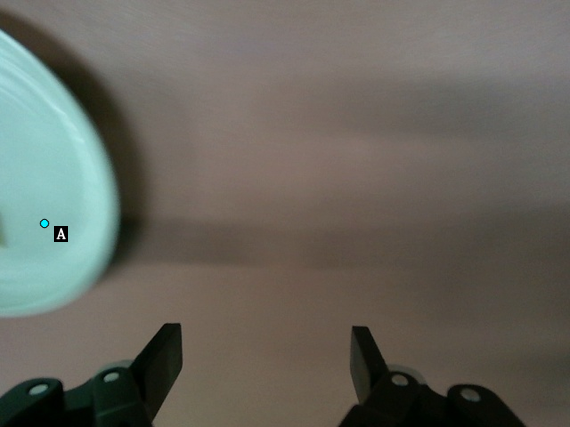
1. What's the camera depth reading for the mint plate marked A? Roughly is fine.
Somewhere near 24 cm.
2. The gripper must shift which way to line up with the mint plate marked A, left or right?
Pretty sure it's left.
